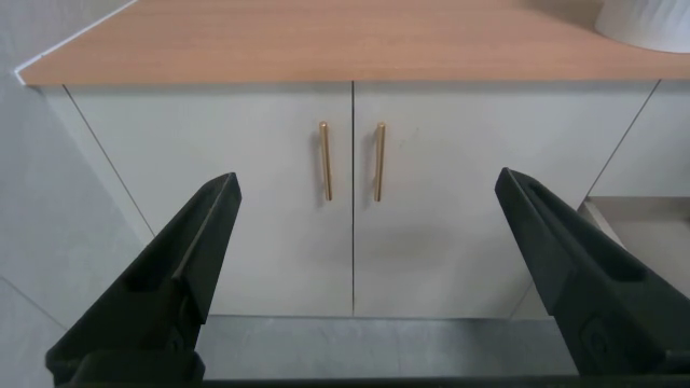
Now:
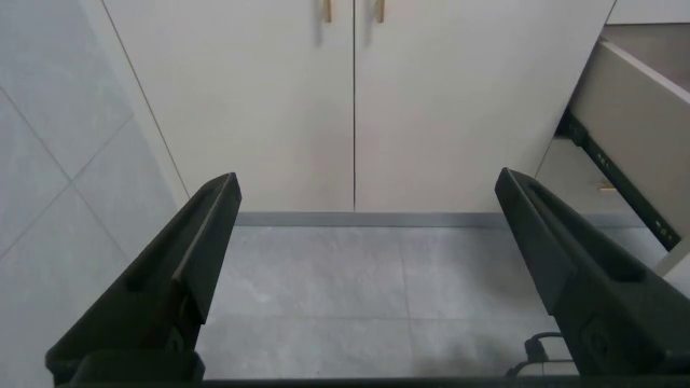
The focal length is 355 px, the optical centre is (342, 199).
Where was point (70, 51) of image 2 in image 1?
[87, 230]
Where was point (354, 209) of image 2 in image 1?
[352, 313]
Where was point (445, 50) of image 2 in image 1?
[439, 211]
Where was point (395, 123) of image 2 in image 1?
[391, 257]
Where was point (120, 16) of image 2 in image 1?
[131, 188]
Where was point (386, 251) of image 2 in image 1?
[384, 345]
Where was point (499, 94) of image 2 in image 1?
[490, 239]
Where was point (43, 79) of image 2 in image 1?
[64, 271]
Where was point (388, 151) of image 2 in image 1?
[385, 275]
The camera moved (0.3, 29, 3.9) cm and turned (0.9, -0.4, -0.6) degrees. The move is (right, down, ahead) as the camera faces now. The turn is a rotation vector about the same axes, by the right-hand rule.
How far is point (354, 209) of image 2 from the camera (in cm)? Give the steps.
Match in image 1: (352, 313)
Lens distortion: small
Without the rotation = (352, 313) rotated by (-0.9, 0.4, 0.6) degrees = (353, 319)
Shift in y = 319 - 209 = 110 px
Pixels from centre = 319 - 199 = 120 px
Depth = (focal length * move down - pixels from centre * move ahead) / shift = (355 * 29 - 120 * 3.9) / 110 = (10295 - 468) / 110 = 9827 / 110 = 89.3 cm
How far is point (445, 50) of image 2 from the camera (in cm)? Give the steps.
Match in image 1: (439, 211)
Lens distortion: small
Without the rotation = (439, 211) rotated by (-0.9, 0.4, 0.6) degrees = (442, 218)
Shift in y = 218 - 50 = 168 px
Pixels from centre = 218 - 199 = 19 px
Depth = (focal length * move down - pixels from centre * move ahead) / shift = (355 * 29 - 19 * 3.9) / 168 = (10295 - 74.1) / 168 = 10220.9 / 168 = 60.8 cm
